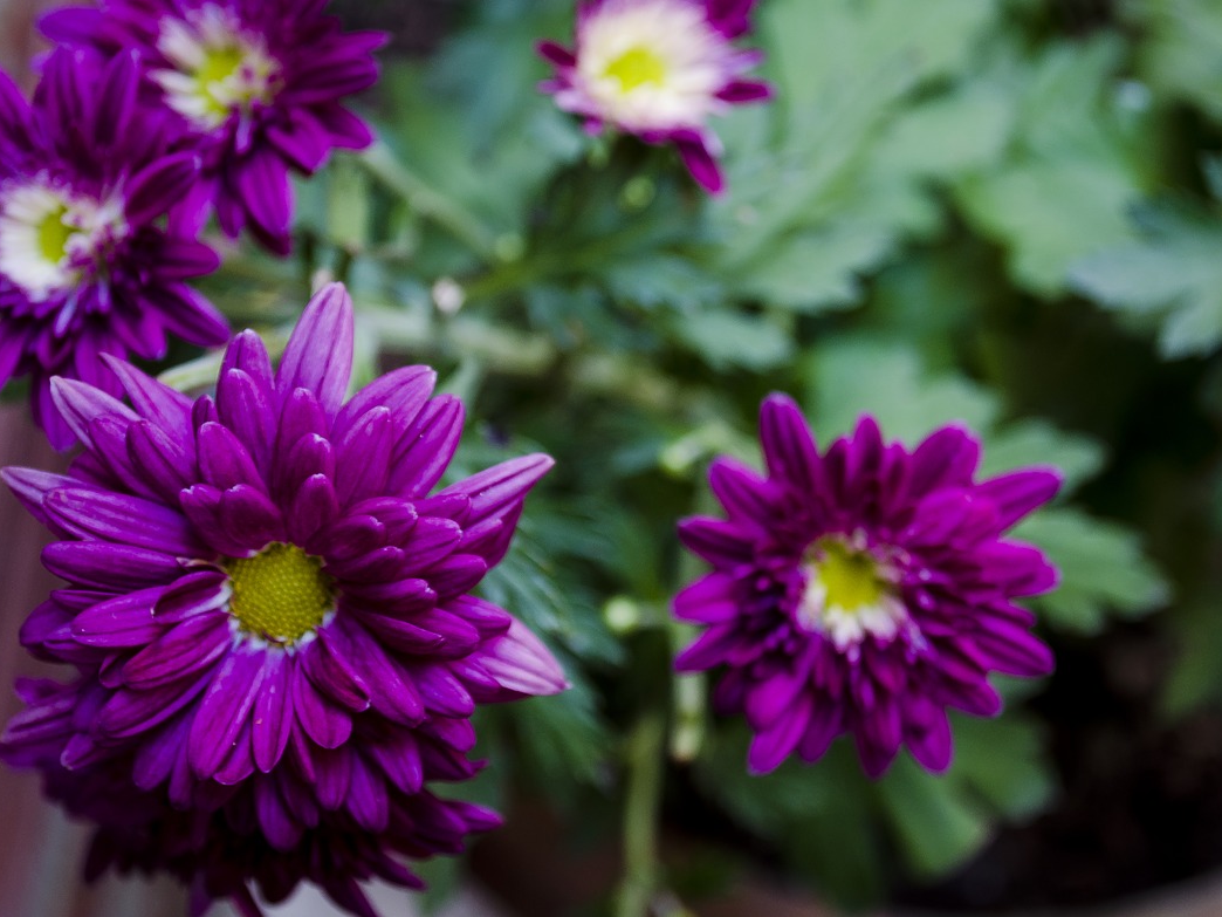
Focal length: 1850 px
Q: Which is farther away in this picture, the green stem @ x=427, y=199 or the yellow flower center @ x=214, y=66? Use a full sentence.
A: Depth comparison of the green stem @ x=427, y=199 and the yellow flower center @ x=214, y=66: the farther is the green stem.
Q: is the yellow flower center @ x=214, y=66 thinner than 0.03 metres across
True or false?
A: true
